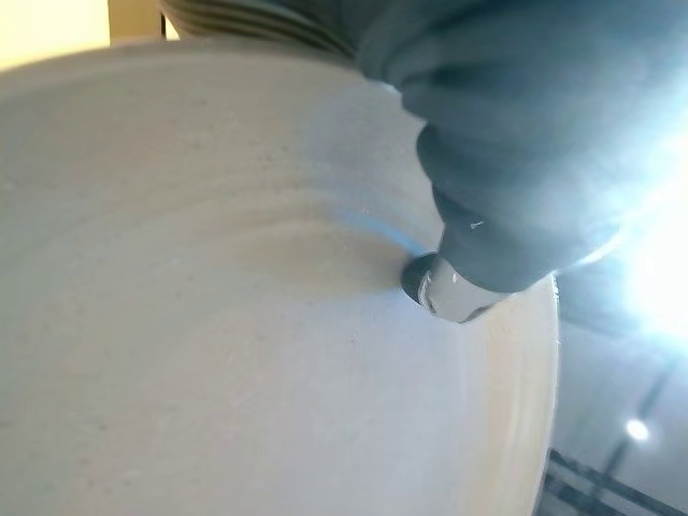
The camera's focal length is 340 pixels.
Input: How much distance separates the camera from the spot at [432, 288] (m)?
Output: 0.094 m
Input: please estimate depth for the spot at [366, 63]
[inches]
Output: 2.4 in
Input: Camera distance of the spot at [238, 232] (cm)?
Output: 8.5 cm
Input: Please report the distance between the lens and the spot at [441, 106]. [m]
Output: 0.057 m
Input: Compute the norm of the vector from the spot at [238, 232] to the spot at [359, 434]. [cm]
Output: 7.8 cm
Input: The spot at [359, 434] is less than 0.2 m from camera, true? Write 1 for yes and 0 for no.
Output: 1
